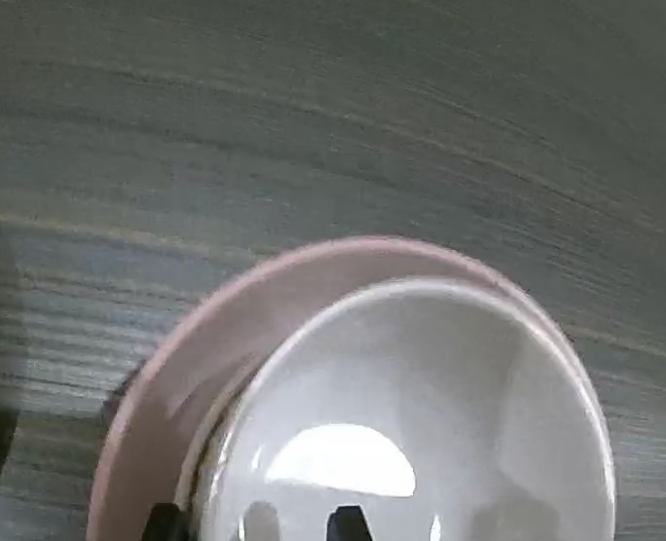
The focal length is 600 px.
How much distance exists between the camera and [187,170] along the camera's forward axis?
0.733 feet

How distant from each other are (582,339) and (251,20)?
212 millimetres

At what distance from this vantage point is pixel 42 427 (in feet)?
0.588

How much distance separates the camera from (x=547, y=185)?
0.291m

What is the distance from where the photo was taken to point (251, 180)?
23.2cm

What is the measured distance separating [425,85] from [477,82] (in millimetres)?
34

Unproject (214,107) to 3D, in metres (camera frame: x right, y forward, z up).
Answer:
(-0.046, 0.235, 0.067)

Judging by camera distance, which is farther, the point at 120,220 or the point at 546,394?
the point at 120,220

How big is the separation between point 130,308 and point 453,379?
0.112 metres

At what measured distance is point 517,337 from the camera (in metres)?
0.154

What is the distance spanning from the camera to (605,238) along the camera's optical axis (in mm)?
298

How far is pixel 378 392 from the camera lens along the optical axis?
0.527 ft

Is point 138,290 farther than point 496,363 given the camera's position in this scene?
Yes

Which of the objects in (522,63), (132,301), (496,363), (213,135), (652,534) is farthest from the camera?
(522,63)

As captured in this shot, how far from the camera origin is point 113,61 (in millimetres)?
225

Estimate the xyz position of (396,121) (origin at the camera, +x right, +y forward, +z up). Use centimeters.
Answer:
(3.0, 26.6, 6.8)

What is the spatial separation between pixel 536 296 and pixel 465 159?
0.071m

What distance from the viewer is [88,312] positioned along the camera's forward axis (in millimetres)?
196

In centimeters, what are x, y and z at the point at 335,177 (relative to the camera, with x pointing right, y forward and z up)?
(0.1, 24.6, 3.8)

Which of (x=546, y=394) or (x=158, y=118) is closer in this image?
(x=546, y=394)

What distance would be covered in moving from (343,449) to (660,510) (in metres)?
0.224

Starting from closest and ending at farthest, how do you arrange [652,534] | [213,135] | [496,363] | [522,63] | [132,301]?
[496,363]
[132,301]
[213,135]
[652,534]
[522,63]

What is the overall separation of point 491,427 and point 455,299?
45 millimetres
